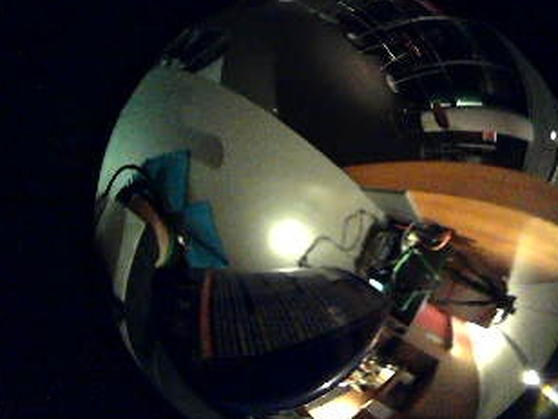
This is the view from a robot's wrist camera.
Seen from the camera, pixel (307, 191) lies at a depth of 0.453 metres.
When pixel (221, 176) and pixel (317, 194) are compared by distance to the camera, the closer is pixel (221, 176).
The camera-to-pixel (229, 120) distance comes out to 0.363 metres.
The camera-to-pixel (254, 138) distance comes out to 0.390 metres.
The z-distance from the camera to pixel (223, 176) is 0.379 metres.
